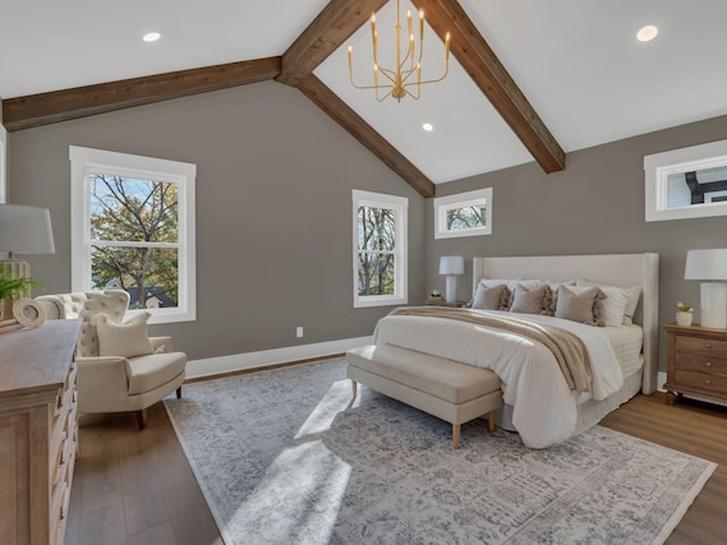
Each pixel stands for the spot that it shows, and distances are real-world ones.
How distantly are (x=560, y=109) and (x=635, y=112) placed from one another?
2.23 feet

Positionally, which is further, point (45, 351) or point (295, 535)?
point (295, 535)

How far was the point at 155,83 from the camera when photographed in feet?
11.8

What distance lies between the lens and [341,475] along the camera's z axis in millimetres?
2235

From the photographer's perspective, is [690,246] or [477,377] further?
[690,246]

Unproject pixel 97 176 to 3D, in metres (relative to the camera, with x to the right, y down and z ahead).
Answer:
(-2.56, -0.92, 3.72)

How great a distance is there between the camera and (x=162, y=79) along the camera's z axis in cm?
364

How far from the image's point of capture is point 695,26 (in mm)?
2805

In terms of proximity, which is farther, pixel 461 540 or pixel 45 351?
pixel 461 540

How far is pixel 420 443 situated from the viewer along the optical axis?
2615 millimetres

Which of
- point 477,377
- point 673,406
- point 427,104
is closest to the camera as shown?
point 477,377

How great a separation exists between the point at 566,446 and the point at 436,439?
0.88 meters

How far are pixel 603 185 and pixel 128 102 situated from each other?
4880 millimetres

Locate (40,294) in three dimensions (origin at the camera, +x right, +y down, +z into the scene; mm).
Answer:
(-2817, 190, 3369)

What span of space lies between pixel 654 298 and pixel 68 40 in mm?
5379

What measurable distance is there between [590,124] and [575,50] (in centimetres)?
97

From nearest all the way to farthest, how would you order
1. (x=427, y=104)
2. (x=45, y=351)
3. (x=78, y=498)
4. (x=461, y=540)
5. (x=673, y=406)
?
(x=45, y=351) < (x=461, y=540) < (x=78, y=498) < (x=673, y=406) < (x=427, y=104)

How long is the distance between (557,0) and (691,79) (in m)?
1.35

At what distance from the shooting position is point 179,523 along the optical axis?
72.9 inches

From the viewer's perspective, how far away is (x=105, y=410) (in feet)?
9.00

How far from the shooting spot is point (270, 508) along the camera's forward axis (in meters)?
1.95

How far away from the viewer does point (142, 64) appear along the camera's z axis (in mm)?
3337

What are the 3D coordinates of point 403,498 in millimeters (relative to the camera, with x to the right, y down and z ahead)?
(210, 1195, 2011)
